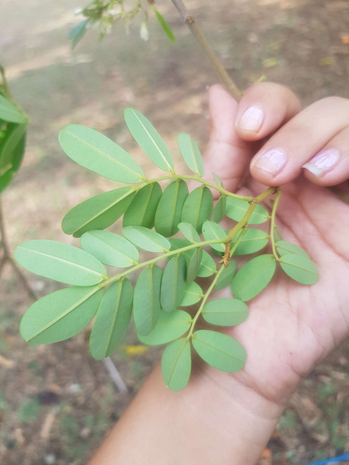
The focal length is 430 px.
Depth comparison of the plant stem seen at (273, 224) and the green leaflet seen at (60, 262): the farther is the plant stem.
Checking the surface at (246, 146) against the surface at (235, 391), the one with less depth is the surface at (235, 391).
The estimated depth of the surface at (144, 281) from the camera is 16.4 centimetres.
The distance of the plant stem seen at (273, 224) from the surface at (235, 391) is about 9.5 centimetres.
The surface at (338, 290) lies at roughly 21.7 centimetres from the camera.
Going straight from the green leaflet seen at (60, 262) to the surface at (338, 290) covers 14.2 centimetres.
